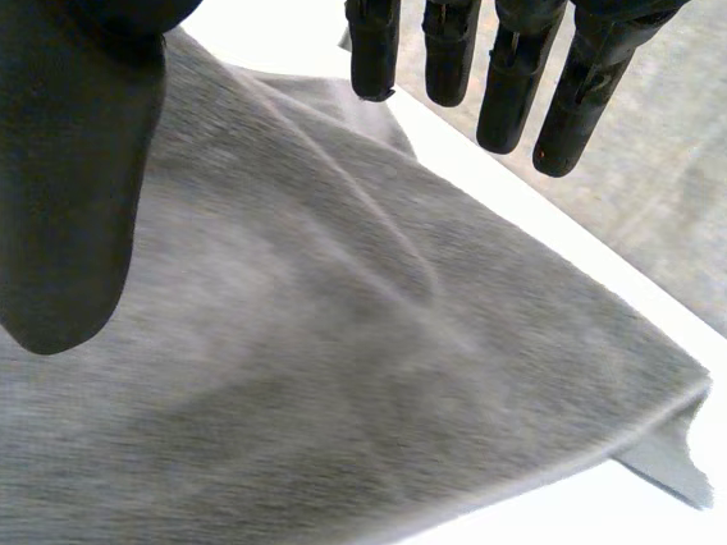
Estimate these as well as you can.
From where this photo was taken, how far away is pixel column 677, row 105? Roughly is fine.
About 0.55 metres.
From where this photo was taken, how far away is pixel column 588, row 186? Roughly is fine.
About 0.62 metres.
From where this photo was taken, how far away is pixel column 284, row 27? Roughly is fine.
About 0.79 metres.
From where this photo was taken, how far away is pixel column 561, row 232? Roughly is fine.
About 0.57 metres.
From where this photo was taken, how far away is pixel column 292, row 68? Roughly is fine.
About 0.61 metres.
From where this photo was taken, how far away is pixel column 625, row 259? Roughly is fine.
About 0.60 metres.
